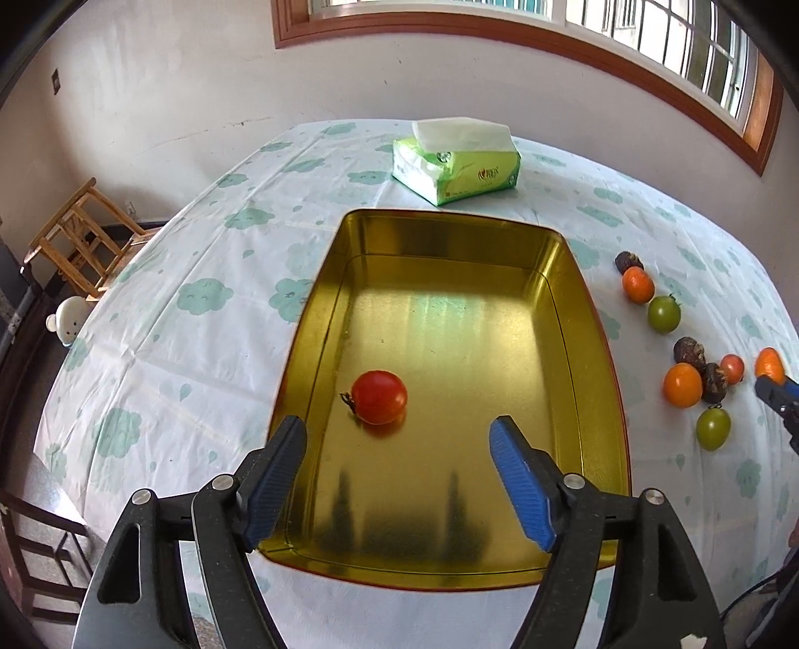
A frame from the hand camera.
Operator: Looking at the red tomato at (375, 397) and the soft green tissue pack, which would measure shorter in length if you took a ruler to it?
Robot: red tomato
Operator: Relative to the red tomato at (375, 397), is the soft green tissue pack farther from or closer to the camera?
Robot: farther
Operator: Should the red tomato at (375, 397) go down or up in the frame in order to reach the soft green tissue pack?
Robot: up
